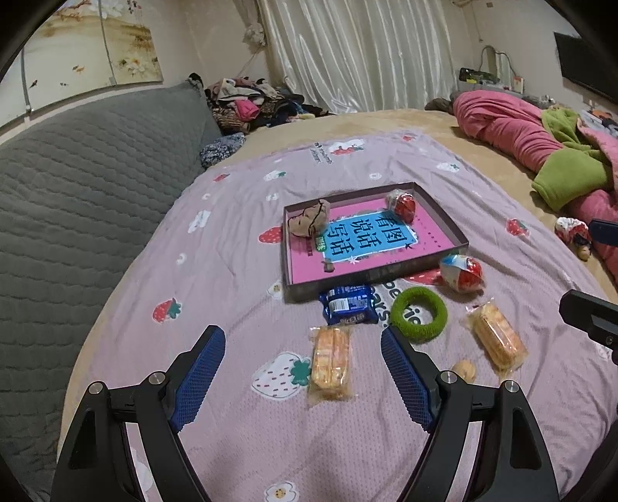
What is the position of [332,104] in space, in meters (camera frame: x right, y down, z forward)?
(0.275, -1.623, 2.013)

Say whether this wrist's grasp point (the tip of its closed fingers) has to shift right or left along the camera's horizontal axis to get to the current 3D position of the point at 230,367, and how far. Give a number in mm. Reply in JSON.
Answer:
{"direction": "left", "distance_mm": 98}

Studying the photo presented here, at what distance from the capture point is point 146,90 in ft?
2.703

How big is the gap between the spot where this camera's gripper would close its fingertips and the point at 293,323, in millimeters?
199

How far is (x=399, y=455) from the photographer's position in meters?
0.164

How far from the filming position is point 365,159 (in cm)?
66.0

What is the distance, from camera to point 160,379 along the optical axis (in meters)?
0.069

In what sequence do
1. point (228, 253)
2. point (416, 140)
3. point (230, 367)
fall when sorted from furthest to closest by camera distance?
point (416, 140), point (228, 253), point (230, 367)

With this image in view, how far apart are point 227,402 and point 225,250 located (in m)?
0.310

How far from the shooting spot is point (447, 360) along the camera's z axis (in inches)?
8.84

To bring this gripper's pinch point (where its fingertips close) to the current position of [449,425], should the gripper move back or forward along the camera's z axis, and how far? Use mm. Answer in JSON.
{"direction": "back", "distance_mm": 82}

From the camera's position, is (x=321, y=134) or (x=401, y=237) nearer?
(x=401, y=237)

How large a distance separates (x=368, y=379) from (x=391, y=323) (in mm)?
77

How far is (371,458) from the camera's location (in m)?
0.171

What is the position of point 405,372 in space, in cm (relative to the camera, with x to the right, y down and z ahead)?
(4.0, 4.3, 8.4)

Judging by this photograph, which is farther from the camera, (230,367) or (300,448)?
(230,367)

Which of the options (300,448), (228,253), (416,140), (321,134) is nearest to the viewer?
(300,448)

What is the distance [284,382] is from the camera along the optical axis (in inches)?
10.12

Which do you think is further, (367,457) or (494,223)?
(494,223)

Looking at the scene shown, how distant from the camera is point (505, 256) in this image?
304 millimetres

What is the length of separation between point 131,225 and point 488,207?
3.173 feet

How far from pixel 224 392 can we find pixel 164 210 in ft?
2.523

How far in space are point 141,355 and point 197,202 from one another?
51.3cm

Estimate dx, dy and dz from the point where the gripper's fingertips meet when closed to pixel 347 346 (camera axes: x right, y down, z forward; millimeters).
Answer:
(48, 58, 126)

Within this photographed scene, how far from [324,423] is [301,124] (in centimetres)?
154.2

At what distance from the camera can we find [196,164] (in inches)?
41.81

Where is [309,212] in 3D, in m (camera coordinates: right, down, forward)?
(0.008, -0.099, 0.447)
